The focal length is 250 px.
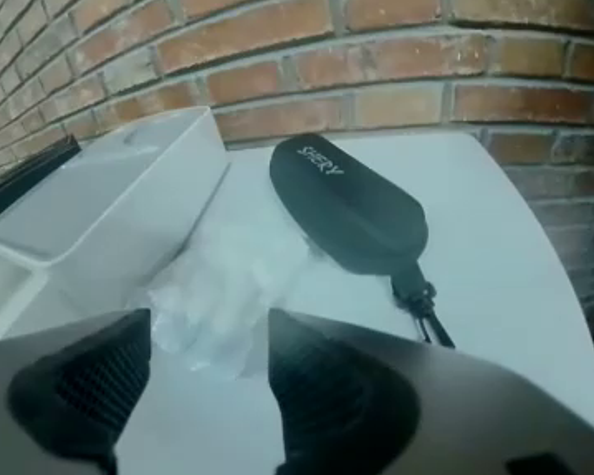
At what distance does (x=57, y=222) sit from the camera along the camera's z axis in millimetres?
122

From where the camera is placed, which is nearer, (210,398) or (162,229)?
(210,398)

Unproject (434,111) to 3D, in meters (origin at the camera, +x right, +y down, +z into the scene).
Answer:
(0.174, -0.140, 0.279)

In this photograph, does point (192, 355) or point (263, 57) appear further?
point (263, 57)

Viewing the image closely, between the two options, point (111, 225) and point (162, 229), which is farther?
point (162, 229)

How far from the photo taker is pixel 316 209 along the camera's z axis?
16.6 centimetres

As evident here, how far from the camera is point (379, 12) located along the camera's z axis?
0.676ft

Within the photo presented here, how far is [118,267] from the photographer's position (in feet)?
0.45

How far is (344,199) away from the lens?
153mm

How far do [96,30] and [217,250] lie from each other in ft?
1.23

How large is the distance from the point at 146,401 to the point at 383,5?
390 mm

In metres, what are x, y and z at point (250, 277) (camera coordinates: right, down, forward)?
(-0.033, 0.030, 0.185)

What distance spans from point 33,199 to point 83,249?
166 millimetres

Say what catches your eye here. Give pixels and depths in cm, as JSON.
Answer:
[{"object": "zip case", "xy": [353, 207], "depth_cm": 14.9}]

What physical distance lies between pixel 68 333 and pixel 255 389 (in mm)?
105

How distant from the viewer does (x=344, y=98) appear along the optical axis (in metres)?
0.28

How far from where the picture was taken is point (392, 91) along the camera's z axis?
26.9 cm

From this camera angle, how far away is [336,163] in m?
0.18
